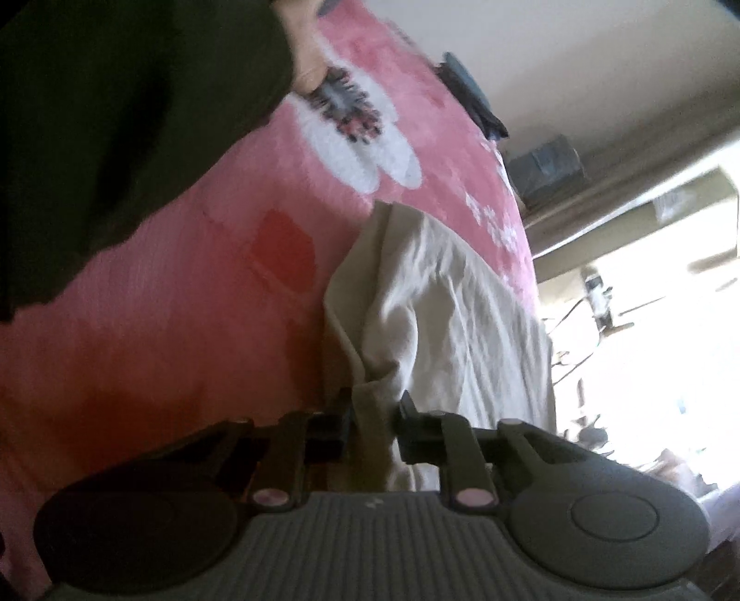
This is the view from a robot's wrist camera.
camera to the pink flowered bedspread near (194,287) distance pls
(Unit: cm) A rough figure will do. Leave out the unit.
14
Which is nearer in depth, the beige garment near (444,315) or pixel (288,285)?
pixel (288,285)
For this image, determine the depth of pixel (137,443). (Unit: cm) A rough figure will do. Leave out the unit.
10
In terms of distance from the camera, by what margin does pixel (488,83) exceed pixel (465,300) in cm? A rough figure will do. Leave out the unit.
109
